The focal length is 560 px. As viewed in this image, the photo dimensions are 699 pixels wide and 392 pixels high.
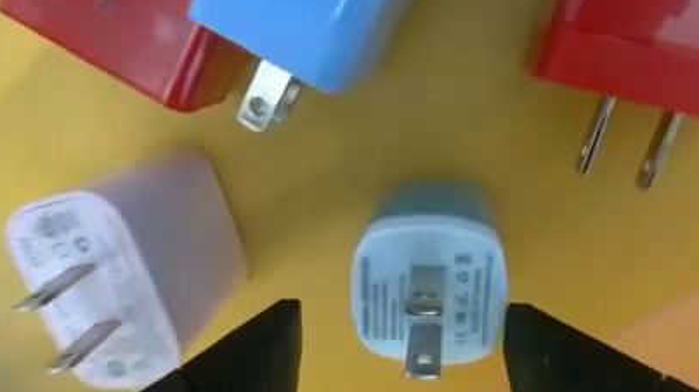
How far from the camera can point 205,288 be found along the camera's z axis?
12.7 cm

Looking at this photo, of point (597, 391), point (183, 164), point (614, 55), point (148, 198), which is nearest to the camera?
point (597, 391)

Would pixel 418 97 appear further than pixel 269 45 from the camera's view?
Yes

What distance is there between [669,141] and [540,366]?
59 mm

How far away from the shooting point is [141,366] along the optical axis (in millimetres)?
112

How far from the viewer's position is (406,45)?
131 millimetres

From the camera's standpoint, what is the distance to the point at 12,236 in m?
0.11

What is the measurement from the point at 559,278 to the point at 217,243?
0.09 metres

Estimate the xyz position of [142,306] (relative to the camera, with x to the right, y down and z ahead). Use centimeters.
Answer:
(-4.1, 2.2, 10.9)

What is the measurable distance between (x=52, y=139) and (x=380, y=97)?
0.09 meters

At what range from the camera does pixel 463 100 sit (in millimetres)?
132

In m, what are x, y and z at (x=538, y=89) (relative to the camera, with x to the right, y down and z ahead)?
(0.043, -0.024, 0.129)

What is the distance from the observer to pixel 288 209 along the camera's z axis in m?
0.15

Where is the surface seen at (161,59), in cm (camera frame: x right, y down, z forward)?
(-3.7, -2.6, 11.1)

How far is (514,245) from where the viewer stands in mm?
140

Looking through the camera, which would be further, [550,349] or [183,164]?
[183,164]

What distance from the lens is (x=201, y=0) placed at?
0.289ft

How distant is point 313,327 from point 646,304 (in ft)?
0.28

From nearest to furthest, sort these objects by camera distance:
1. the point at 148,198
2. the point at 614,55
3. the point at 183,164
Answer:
the point at 614,55 < the point at 148,198 < the point at 183,164

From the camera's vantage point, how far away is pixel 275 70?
103 millimetres

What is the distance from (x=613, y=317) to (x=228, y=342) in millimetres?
103

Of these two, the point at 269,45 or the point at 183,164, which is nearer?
the point at 269,45

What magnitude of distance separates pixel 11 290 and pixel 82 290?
0.08 meters
